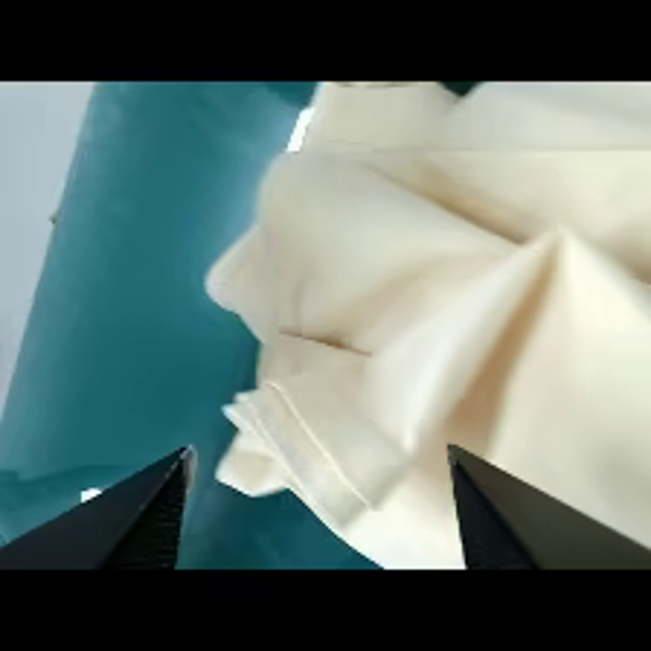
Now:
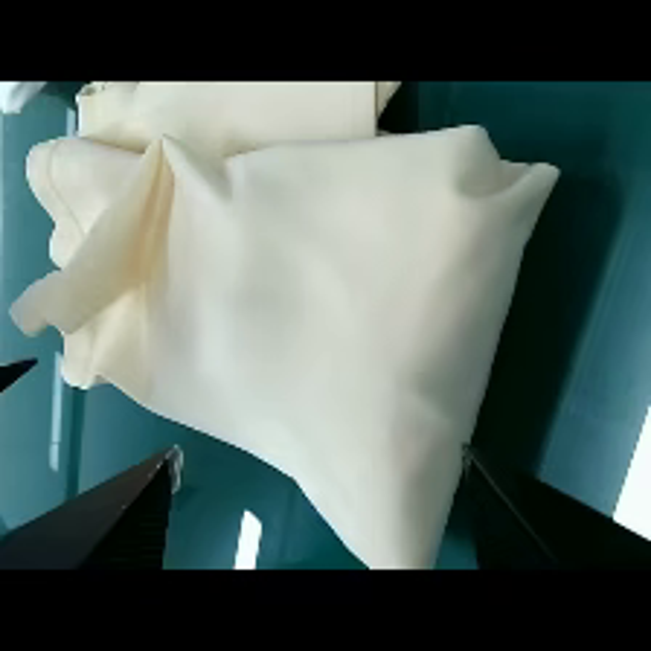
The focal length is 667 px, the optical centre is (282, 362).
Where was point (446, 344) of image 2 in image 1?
out of view
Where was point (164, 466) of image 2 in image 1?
on the gripper
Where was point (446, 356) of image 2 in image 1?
out of view
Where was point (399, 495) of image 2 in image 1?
out of view
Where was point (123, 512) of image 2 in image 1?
on the gripper
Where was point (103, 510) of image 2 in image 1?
on the gripper
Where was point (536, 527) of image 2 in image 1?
on the gripper
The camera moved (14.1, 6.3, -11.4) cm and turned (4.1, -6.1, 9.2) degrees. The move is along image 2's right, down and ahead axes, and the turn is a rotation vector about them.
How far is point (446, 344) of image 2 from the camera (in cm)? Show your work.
Match in image 1: out of view, so can't triangulate
Depth ≈ 20.2 cm
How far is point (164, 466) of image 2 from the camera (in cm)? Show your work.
Match in image 1: it moves with the camera, so can't triangulate
Depth ≈ 15.7 cm
